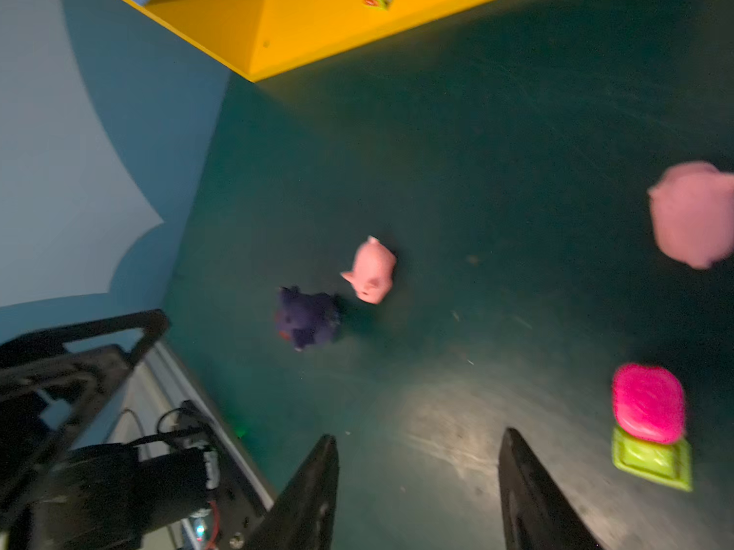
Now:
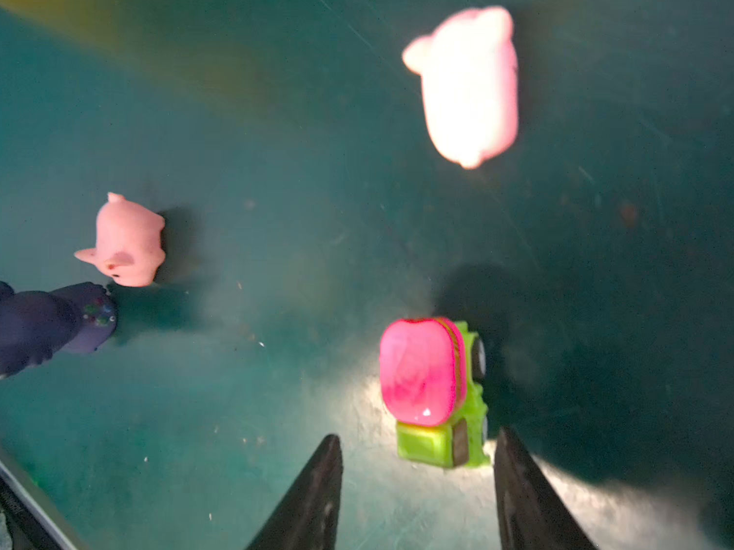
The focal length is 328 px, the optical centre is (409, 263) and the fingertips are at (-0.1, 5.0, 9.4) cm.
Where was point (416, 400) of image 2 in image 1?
[653, 422]
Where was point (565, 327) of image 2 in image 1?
out of view
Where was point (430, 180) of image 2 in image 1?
[642, 267]
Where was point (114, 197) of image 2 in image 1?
[373, 239]
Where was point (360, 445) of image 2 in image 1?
[566, 451]
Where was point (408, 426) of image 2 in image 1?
[638, 440]
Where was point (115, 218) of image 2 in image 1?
[374, 254]
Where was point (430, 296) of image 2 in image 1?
[634, 353]
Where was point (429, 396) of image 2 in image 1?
[664, 422]
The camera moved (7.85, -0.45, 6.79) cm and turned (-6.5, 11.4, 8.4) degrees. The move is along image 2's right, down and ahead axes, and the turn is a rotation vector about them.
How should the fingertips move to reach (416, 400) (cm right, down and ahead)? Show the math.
Match in image 1: (653, 422)
Lens distortion: small
Without the rotation = (653, 422) rotated by (6.5, -11.4, -8.4) degrees = (571, 336)
Disparity in x = 571 - 416 = 155 px
Pixels from centre = 571 - 409 = 162 px
Depth = (focal length · move right - pixels from centre · move ahead) / disparity = (328 · 7.85 - 162 · 6.79) / 155 = (2574.8 - 1099.98) / 155 = 1474.82 / 155 = 9.5 cm
Right of the camera ≈ 0.2 cm
Down from the camera ≈ 3.7 cm
From the fingertips = (right, down, depth) - fingertips = (0.2, 3.7, 9.5) - (-0.1, 5.0, 9.4) = (0.3, -1.3, 0.1) cm
Between the fingers? maybe
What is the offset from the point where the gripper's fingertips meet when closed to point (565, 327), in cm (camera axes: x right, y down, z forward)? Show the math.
Match in image 1: out of view, so can't triangulate
Depth by eye ≈ 11.1 cm
Right of the camera ≈ 5.3 cm
Down from the camera ≈ 2.0 cm
From the fingertips = (right, down, depth) - fingertips = (5.3, 2.0, 11.1) - (-0.1, 5.0, 9.4) = (5.4, -3.0, 1.7) cm
Between the fingers? no
